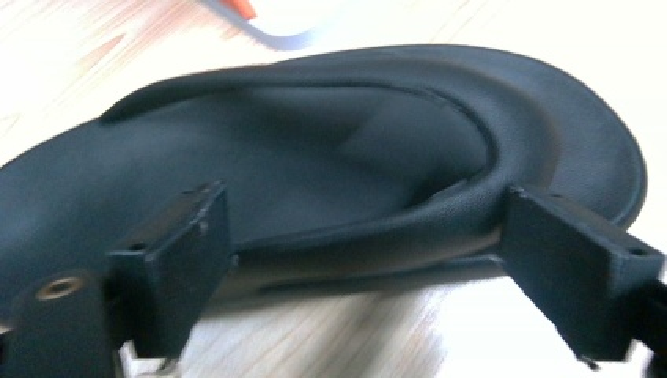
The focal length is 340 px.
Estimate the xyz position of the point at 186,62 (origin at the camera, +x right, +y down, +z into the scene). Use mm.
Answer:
(-87, -75, 200)

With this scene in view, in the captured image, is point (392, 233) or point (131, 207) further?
point (131, 207)

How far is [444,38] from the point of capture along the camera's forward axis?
19.5 cm

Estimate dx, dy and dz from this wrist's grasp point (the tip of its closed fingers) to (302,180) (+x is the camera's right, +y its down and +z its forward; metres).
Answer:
(-0.023, -0.011, 0.038)

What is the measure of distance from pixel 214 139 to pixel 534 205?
0.460 ft

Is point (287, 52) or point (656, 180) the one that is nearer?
point (656, 180)

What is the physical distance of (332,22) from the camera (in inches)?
7.83

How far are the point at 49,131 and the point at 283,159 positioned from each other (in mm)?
138

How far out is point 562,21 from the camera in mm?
195

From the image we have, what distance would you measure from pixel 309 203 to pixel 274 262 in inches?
1.27

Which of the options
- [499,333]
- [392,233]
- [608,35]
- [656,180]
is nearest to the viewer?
[392,233]

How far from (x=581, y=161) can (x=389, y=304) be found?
0.095 metres

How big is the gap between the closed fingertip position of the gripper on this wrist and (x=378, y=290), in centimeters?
4.7

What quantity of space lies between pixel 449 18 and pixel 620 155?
11.9cm

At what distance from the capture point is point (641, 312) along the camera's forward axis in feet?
0.204

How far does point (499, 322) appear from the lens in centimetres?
13.7

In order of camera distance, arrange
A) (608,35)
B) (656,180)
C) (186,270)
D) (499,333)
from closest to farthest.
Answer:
(186,270) < (499,333) < (656,180) < (608,35)

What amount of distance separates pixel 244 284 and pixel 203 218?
0.187 ft

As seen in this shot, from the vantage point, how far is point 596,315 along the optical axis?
0.065 m

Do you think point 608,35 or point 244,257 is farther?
point 608,35

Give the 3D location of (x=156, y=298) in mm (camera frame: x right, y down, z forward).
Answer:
(-34, 21, 64)

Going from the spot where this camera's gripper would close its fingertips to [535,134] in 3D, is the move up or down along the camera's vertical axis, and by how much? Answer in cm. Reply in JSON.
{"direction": "up", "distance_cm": 2.8}

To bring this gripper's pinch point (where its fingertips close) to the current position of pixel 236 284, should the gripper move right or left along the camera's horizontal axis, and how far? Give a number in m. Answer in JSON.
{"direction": "left", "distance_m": 0.046}

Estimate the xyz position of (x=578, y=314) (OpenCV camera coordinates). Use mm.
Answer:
(50, 26, 70)

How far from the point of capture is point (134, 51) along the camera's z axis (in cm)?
20.7

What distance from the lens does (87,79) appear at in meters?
0.200

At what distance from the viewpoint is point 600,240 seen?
0.066m
